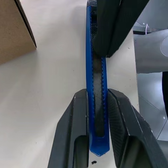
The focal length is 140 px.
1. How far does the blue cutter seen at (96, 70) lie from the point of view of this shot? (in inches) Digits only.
4.0
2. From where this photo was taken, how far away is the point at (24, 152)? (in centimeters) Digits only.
10.5
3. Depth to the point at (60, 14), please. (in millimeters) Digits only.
138
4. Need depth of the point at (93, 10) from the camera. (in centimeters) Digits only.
11.6
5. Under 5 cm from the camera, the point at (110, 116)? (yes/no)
No
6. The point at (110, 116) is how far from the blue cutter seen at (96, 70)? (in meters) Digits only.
0.037
